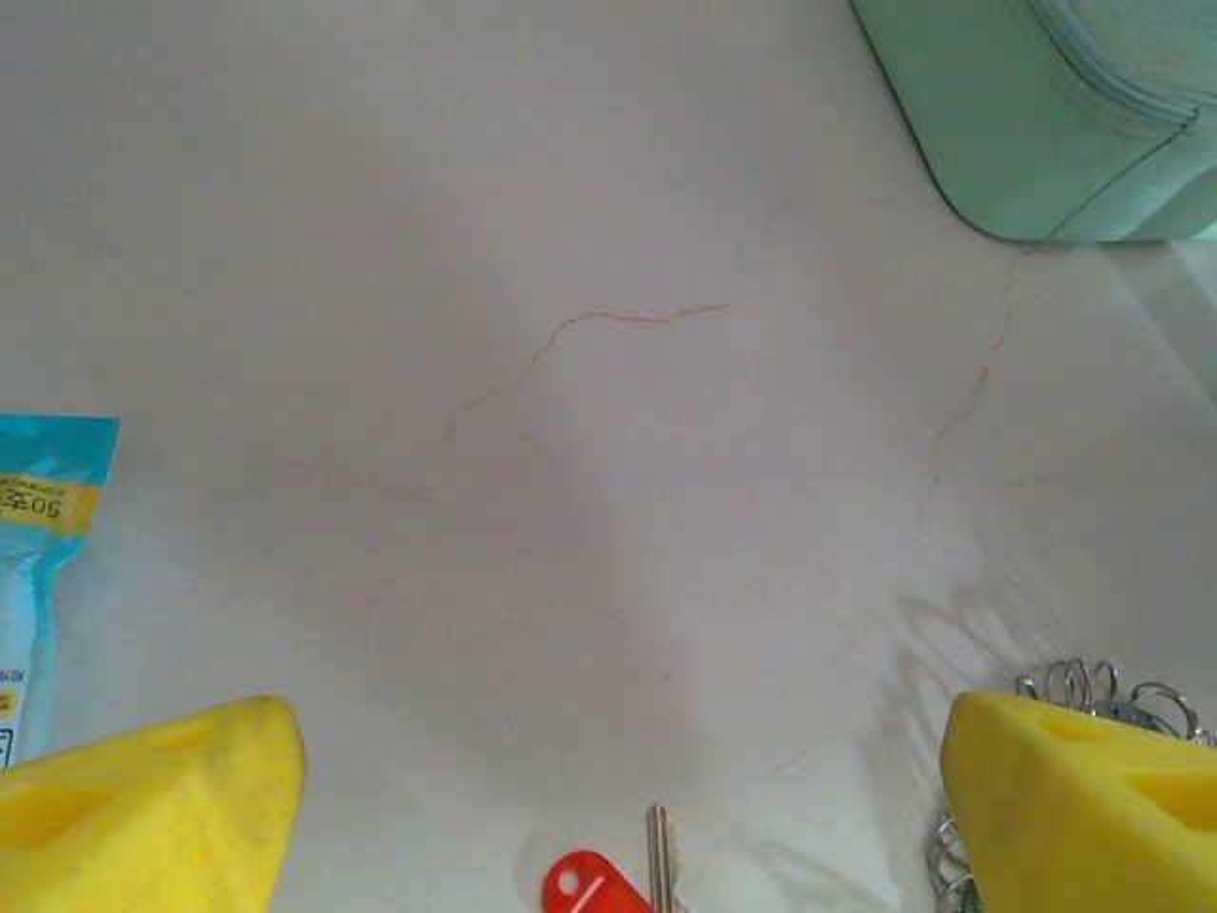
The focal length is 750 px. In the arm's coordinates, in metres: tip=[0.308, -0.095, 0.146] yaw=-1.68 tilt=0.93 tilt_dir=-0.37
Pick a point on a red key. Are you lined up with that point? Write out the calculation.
Red key: pixel (580, 883)
Spot straight below the gripper: (468, 772)
Offset right in the picture ≈ 0.033 m
Offset up in the picture ≈ -0.029 m
Picture right, in the arm's axes = (cos(yaw), sin(yaw)) = (cos(-1.68), sin(-1.68)) = (-0.109, -0.994)
Picture up, in the arm's axes = (-sin(yaw), cos(yaw)) = (0.994, -0.109)
Move = offset right · picture right + offset up · picture up = 0.033 · (-0.109, -0.994) + (-0.029) · (0.994, -0.109) = (-0.032, -0.030) m
New position = tip + move = (0.308, -0.095) + (-0.032, -0.030) = (0.276, -0.125) m
Distance to move = √((-0.032)² + (-0.030)²) = 0.044 m
Lined up (within 0.02 m)? 0.044 ≥ 0.02, so no
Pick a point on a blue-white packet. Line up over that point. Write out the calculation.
Blue-white packet: pixel (52, 455)
Spot straight below the gripper: (468, 772)
Offset right in the picture ≈ -0.114 m
Offset up in the picture ≈ 0.073 m
Picture right, in the arm's axes = (cos(yaw), sin(yaw)) = (cos(-1.68), sin(-1.68)) = (-0.109, -0.994)
Picture up, in the arm's axes = (-sin(yaw), cos(yaw)) = (0.994, -0.109)
Move = offset right · picture right + offset up · picture up = -0.114 · (-0.109, -0.994) + 0.073 · (0.994, -0.109) = (0.085, 0.105) m
New position = tip + move = (0.308, -0.095) + (0.085, 0.105) = (0.393, 0.010) m
Distance to move = √(0.085² + 0.105²) = 0.135 m
Lined up already (within 0.02 m)? 0.135 ≥ 0.02, so no
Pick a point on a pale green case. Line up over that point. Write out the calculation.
Pale green case: pixel (1062, 115)
Spot straight below the gripper: (468, 772)
Offset right in the picture ≈ 0.216 m
Offset up in the picture ≈ 0.249 m
Picture right, in the arm's axes = (cos(yaw), sin(yaw)) = (cos(-1.68), sin(-1.68)) = (-0.109, -0.994)
Picture up, in the arm's axes = (-sin(yaw), cos(yaw)) = (0.994, -0.109)
Move = offset right · picture right + offset up · picture up = 0.216 · (-0.109, -0.994) + 0.249 · (0.994, -0.109) = (0.224, -0.242) m
New position = tip + move = (0.308, -0.095) + (0.224, -0.242) = (0.532, -0.337) m
Distance to move = √(0.224² + (-0.242)²) = 0.330 m
Lined up already (within 0.02 m)? 0.330 ≥ 0.02, so no
